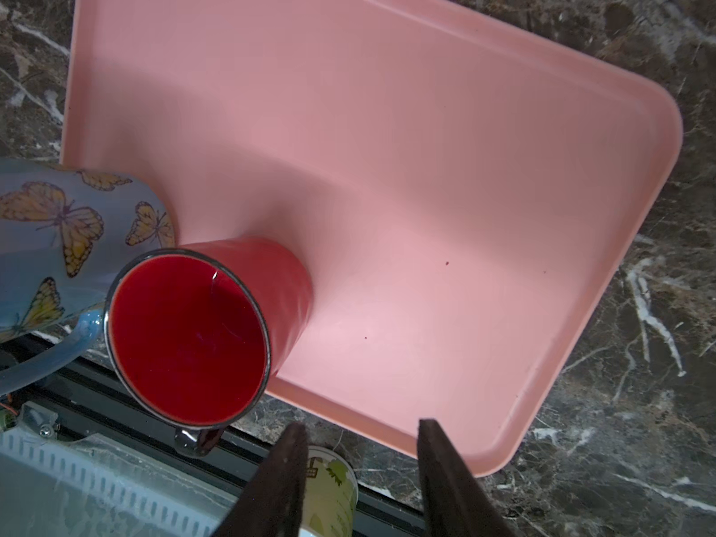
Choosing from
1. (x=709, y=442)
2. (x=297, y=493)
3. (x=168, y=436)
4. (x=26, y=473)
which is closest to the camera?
(x=297, y=493)

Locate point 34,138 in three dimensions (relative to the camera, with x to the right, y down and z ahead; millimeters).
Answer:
(-250, -94, 236)

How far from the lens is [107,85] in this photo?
216 mm

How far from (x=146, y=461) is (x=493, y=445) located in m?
0.304

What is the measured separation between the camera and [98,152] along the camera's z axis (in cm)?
22.7

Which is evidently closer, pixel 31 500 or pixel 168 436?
pixel 168 436

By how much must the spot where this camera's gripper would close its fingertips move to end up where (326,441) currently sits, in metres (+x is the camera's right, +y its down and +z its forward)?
(-0.027, 0.086, 0.160)

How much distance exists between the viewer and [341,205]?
8.29 inches

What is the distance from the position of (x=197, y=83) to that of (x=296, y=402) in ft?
0.746

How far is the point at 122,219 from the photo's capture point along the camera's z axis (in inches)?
7.32

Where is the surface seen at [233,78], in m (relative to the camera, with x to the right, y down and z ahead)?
(-0.084, -0.120, 0.204)

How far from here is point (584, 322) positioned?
0.631 feet

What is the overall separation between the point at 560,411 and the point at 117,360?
0.288m

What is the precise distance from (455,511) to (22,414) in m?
0.406

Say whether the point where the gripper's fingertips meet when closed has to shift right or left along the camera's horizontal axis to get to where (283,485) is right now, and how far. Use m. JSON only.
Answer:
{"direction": "left", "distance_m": 0.018}

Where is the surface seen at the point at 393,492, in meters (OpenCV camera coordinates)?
(0.030, 0.178, 0.256)

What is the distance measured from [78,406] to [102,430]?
0.031 metres

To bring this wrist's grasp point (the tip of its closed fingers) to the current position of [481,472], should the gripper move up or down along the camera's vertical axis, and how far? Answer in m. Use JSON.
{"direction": "down", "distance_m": 0.095}

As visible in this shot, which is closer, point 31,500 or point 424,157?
point 424,157

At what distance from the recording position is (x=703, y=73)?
171 millimetres

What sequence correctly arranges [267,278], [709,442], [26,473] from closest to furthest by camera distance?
[267,278], [709,442], [26,473]

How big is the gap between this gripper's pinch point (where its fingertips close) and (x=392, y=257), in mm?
133

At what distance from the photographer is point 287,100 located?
202mm

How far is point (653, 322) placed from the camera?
7.89 inches

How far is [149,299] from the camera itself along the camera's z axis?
0.172m

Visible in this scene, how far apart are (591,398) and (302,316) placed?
21.6 cm

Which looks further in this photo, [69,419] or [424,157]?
[69,419]
